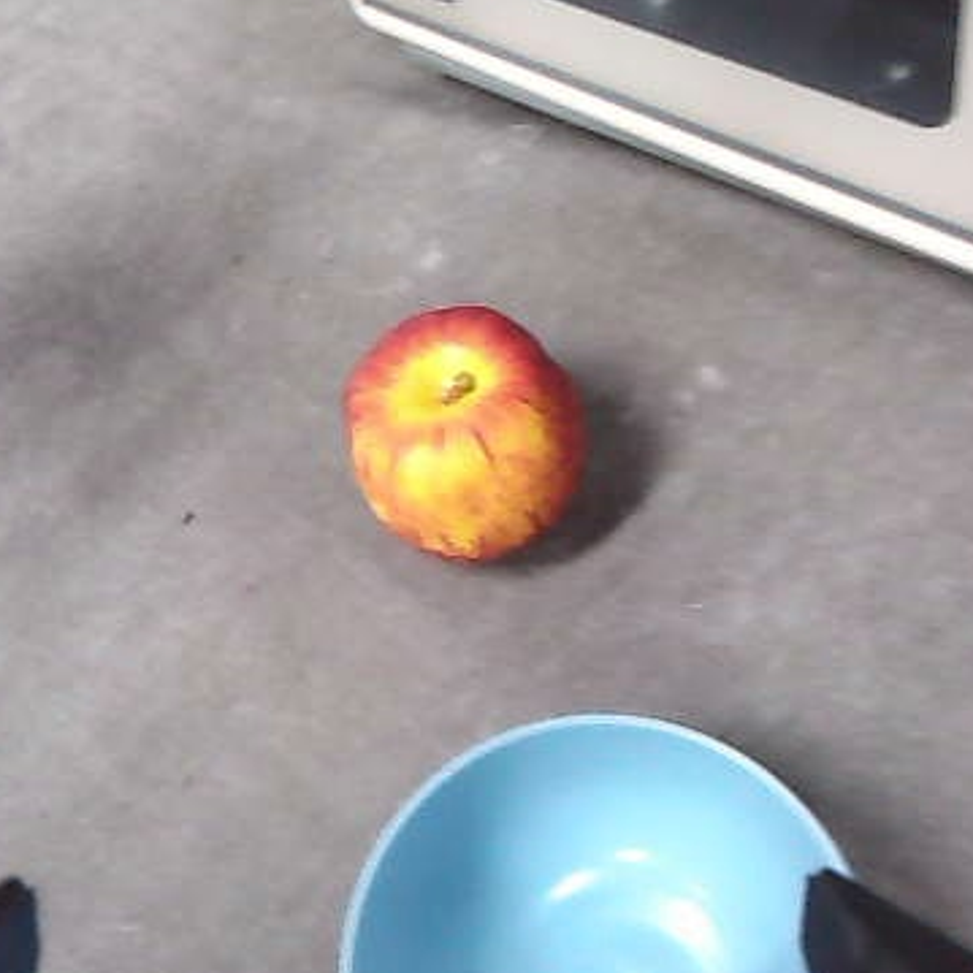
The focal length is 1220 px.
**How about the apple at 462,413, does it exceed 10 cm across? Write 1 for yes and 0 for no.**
0

